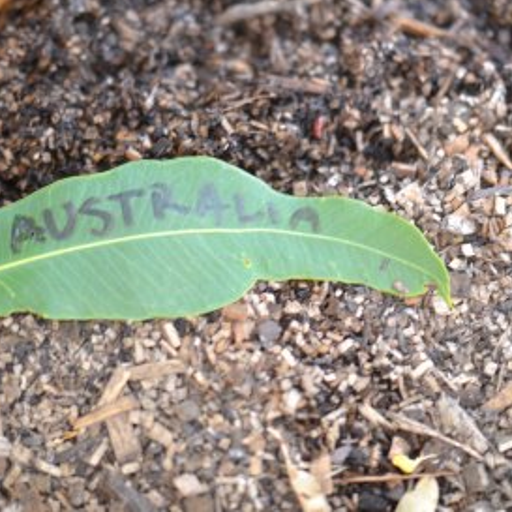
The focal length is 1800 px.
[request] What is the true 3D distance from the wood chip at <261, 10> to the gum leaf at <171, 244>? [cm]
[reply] 9.8
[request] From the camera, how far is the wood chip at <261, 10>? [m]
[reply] 0.497
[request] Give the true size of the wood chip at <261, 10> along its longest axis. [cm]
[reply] 2.8
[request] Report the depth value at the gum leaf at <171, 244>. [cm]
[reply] 42.6
